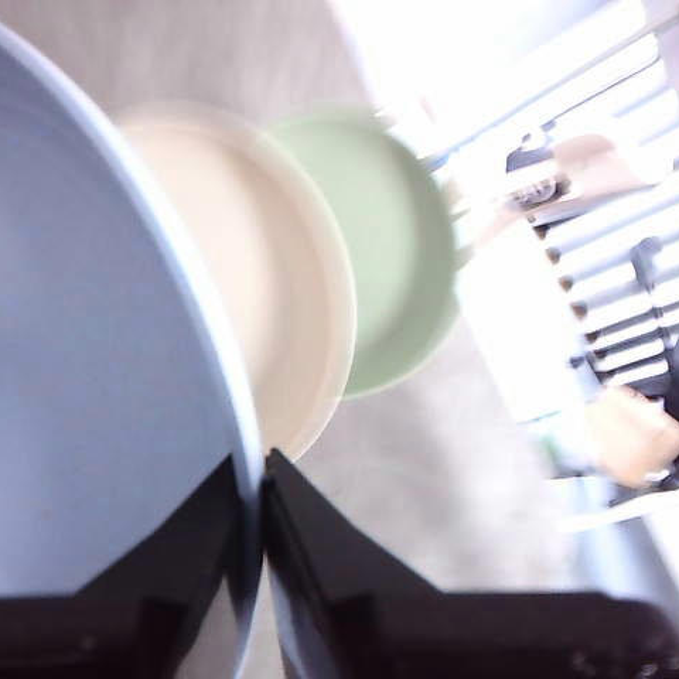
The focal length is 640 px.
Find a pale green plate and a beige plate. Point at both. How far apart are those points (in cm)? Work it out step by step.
Pale green plate: at (388, 205), depth ≈ 43.0 cm
Beige plate: at (265, 232), depth ≈ 33.4 cm
Difference in the image plane ≈ 9.0 cm
Depth difference = 43.0 - 33.4 = 9.6 cm
Straight-line distance = sqrt(difference in the image plane^2 + depth difference^2) = sqrt(9.0^2 + 9.6^2) = 13.2 cm
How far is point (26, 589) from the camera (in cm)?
18.8
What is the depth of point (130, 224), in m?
0.131
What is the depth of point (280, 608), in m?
0.105
